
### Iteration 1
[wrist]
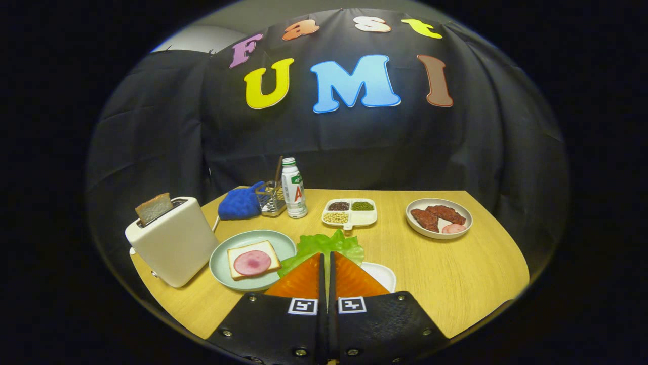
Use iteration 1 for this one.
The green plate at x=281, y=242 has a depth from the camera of 37.1 centimeters.

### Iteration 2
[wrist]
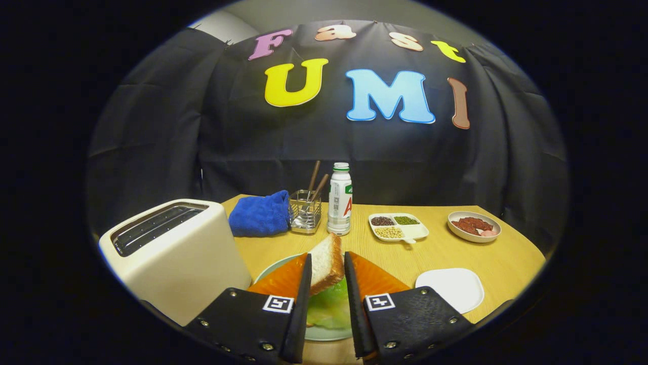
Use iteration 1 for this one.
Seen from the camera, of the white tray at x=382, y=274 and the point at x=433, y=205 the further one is the point at x=433, y=205.
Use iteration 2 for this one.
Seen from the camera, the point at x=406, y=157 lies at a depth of 58.7 centimeters.

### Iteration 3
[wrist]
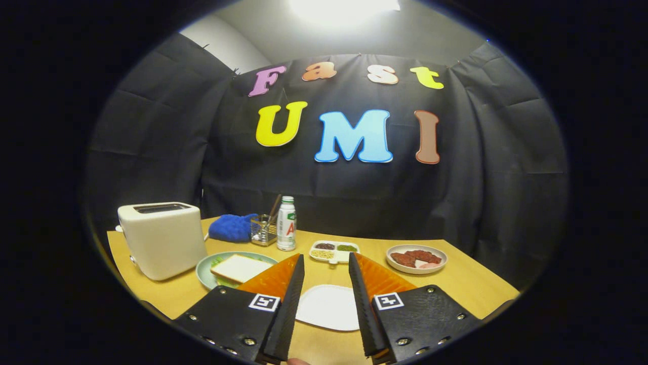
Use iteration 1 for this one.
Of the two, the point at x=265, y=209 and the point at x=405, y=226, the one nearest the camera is the point at x=405, y=226.
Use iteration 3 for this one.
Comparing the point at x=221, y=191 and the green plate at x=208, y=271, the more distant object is the point at x=221, y=191.
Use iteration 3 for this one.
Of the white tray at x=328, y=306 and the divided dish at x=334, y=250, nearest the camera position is the white tray.
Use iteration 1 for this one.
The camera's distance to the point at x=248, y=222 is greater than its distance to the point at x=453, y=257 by 24.7 centimeters.
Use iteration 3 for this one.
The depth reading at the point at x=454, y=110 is 60.4 centimeters.
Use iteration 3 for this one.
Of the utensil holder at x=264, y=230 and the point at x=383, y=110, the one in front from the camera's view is the utensil holder at x=264, y=230.
